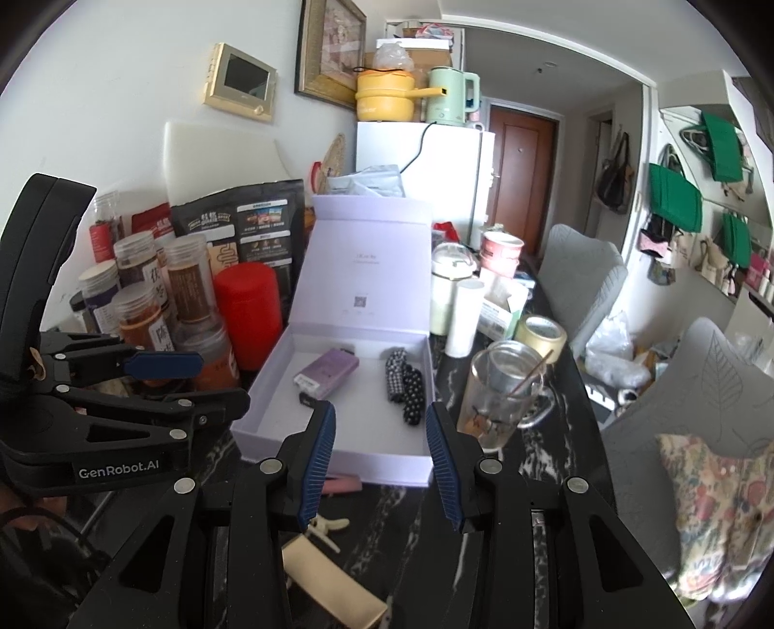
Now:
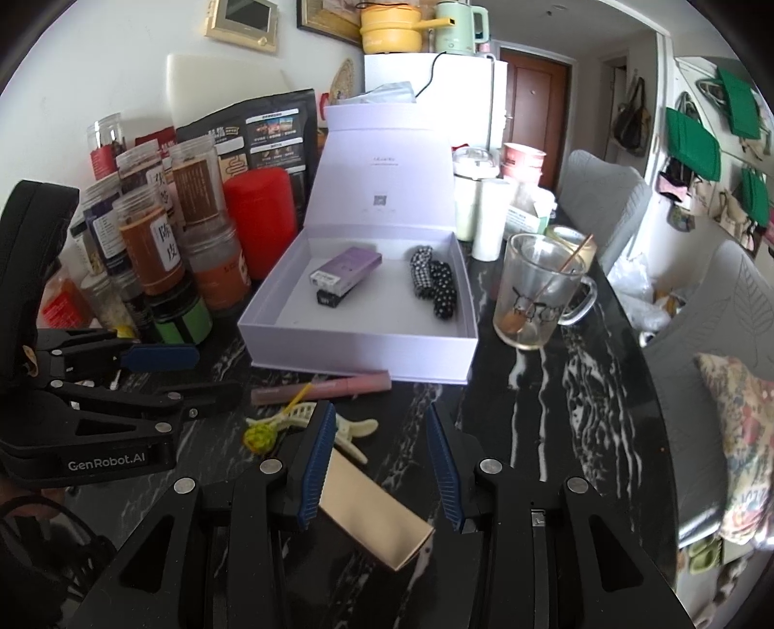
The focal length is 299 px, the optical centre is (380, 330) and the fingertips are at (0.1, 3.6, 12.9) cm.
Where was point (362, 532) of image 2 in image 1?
[333, 604]
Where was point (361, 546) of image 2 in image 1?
[332, 615]
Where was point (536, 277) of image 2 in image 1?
[491, 401]
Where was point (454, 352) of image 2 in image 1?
[415, 466]
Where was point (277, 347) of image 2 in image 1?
[259, 452]
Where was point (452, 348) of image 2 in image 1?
[414, 462]
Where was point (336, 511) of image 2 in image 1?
[311, 587]
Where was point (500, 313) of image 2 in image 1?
[463, 420]
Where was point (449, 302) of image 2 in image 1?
[416, 411]
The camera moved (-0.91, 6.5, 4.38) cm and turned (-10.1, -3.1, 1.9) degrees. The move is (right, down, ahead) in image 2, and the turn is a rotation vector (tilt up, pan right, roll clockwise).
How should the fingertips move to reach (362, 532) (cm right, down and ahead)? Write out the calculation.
In image 1: (333, 604)
Lens distortion: too large to triangulate
Estimated depth ≈ 14.1 cm
Right of the camera ≈ -1.0 cm
Down from the camera ≈ 11.5 cm
Offset = (right, down, depth) − fingertips = (-1.0, 11.5, 14.1) − (0.1, 3.6, 12.9) = (-1.1, 7.9, 1.2) cm
Between the fingers? no
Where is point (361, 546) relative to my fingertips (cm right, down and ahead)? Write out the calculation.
In image 1: (332, 615)
Lens distortion: too large to triangulate
Estimated depth ≈ 14.2 cm
Right of the camera ≈ -1.1 cm
Down from the camera ≈ 12.8 cm
Offset = (right, down, depth) − fingertips = (-1.1, 12.8, 14.2) − (0.1, 3.6, 12.9) = (-1.2, 9.2, 1.3) cm
Between the fingers? no
